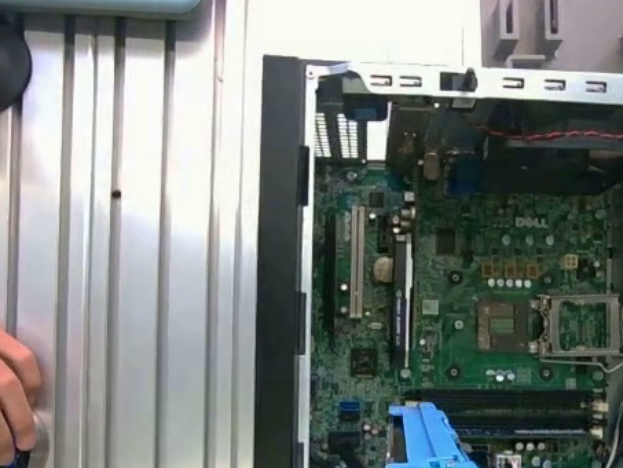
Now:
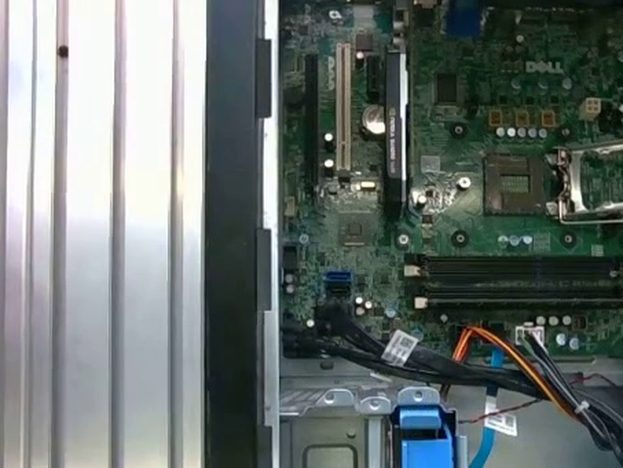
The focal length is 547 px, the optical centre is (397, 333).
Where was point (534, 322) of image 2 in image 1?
[513, 449]
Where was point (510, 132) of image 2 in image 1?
[500, 283]
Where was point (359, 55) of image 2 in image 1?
[372, 216]
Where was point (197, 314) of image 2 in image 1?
[227, 427]
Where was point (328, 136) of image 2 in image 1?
[343, 286]
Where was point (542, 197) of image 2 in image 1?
[525, 337]
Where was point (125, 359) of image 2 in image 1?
[166, 464]
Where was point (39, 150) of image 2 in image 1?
[95, 282]
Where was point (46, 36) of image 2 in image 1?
[102, 182]
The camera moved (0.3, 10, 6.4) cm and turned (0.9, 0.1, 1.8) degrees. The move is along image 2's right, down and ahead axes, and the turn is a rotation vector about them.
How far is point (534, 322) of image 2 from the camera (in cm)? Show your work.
Same point in image 1: (513, 449)
Lens distortion: small
With the camera's turn undone = (513, 449) rotated by (-0.9, -0.1, -1.8) degrees = (516, 454)
Disparity in y = 454 - 322 = 132 px
Pixels from centre = 454 - 333 = 121 px
Depth = (focal length * move down - pixels from centre * move ahead) / disparity = (547 * 10 - 121 * 6.4) / 132 = (5470 - 774.4) / 132 = 4695.6 / 132 = 35.6 cm
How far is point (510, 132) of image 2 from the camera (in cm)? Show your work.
Same point in image 1: (500, 283)
Lens distortion: small
With the camera's turn undone = (500, 283) rotated by (-0.9, -0.1, -1.8) degrees = (497, 288)
Disparity in y = 288 - 132 = 156 px
Pixels from centre = 288 - 333 = -45 px
Depth = (focal length * move down - pixels from centre * move ahead) / disparity = (547 * 10 - (-45) * 6.4) / 156 = (5470 - (-288)) / 156 = 5758 / 156 = 36.9 cm
